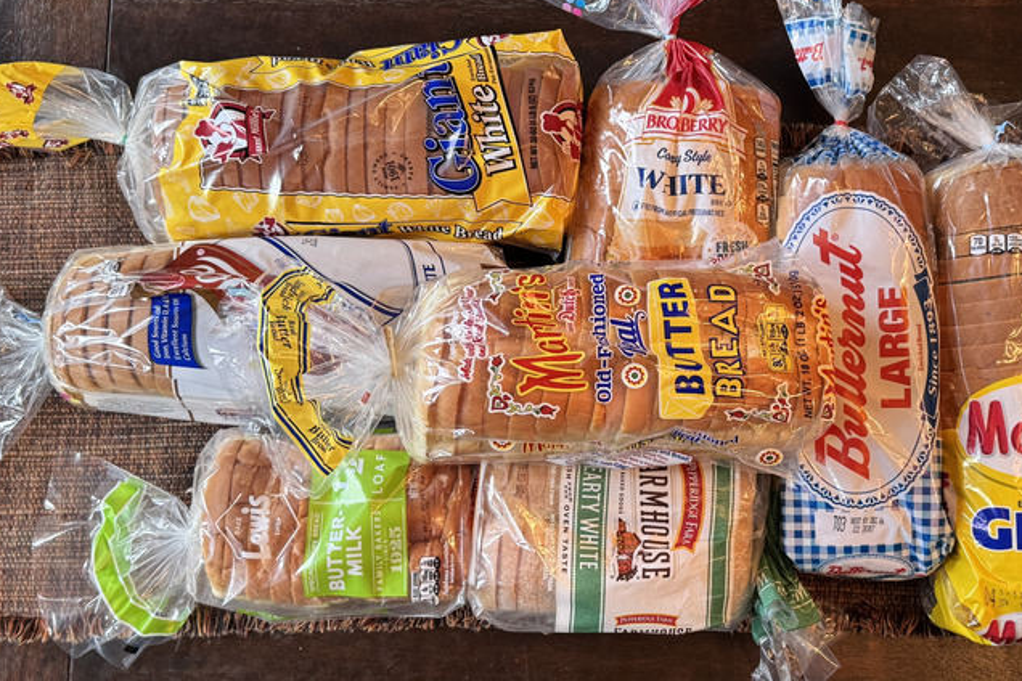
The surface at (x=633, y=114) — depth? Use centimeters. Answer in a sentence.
It's about 73.8 centimetres away.
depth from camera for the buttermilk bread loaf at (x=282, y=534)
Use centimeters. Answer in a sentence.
That's 70.0 centimetres.
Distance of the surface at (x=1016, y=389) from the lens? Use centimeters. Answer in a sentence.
I'd estimate 69.9 centimetres.
